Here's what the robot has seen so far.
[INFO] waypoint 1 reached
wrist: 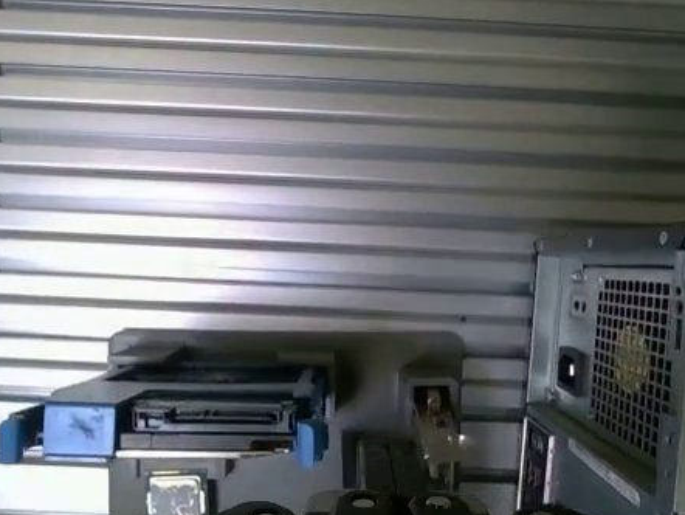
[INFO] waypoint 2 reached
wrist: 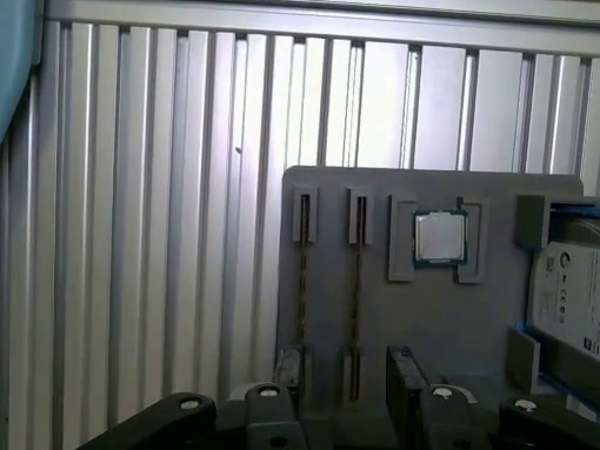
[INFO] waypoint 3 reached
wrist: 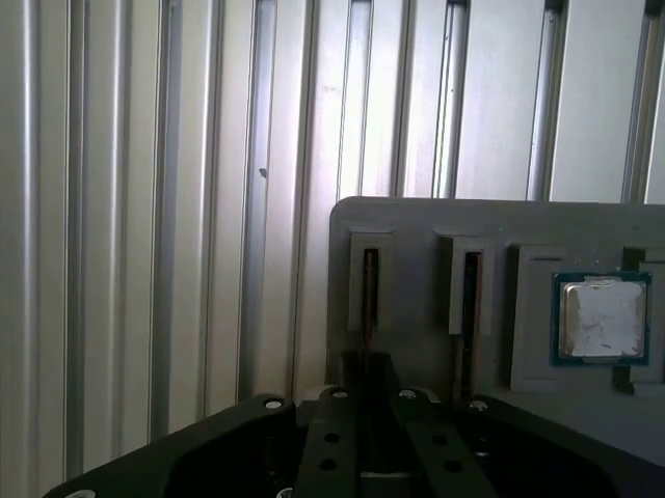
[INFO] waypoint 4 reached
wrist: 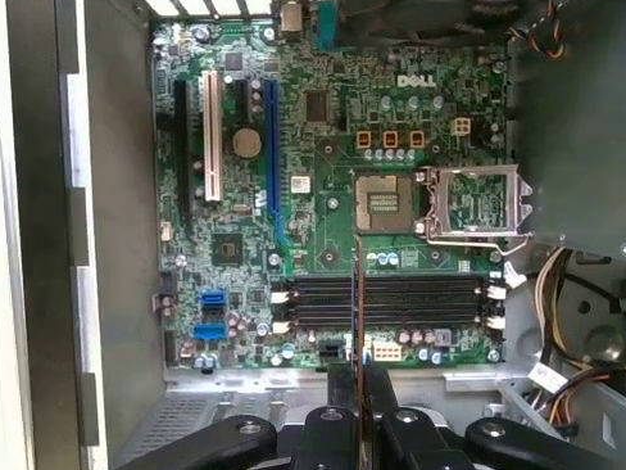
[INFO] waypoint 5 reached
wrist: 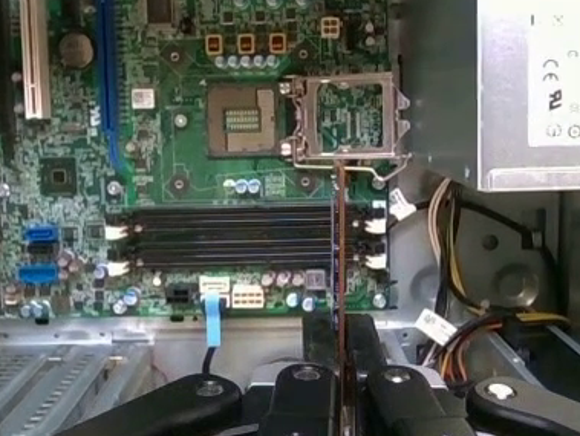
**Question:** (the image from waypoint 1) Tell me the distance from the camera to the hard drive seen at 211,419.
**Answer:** 22.5 cm

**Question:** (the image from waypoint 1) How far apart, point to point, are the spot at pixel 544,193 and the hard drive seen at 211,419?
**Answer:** 25.1 cm

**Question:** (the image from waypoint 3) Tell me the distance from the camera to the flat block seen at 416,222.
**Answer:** 16.5 cm

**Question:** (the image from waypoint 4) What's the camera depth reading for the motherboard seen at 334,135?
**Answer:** 35.2 cm

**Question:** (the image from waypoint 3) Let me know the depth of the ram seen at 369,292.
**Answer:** 15.4 cm

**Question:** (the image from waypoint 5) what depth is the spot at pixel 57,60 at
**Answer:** 34.5 cm

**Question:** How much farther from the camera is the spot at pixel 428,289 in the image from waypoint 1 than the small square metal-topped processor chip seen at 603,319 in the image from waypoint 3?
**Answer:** 22.4 cm

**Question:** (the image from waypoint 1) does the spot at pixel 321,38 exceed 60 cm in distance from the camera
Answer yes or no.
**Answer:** No

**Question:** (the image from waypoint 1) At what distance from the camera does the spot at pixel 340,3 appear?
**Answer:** 37.8 cm

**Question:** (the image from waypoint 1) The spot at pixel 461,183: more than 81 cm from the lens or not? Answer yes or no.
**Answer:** No

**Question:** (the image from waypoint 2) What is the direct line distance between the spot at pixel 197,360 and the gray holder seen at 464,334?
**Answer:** 18.9 cm

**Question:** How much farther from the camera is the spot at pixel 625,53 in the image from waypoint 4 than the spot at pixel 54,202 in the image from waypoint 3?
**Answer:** 4.9 cm

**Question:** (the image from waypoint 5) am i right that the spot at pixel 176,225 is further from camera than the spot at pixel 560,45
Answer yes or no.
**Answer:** Yes

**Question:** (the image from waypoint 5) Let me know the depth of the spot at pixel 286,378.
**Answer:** 12.0 cm

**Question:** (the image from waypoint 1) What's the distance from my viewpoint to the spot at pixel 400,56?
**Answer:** 37.8 cm

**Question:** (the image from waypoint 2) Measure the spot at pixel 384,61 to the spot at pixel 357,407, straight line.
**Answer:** 24.0 cm

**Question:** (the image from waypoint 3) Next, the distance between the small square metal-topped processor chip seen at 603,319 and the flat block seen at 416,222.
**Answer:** 7.9 cm

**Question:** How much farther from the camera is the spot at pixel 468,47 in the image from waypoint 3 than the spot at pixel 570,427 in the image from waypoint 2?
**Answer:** 6.8 cm

